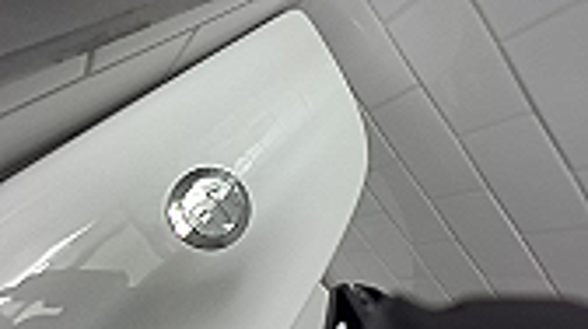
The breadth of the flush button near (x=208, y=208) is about 59 millimeters.
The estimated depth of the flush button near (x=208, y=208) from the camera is 221 millimeters.
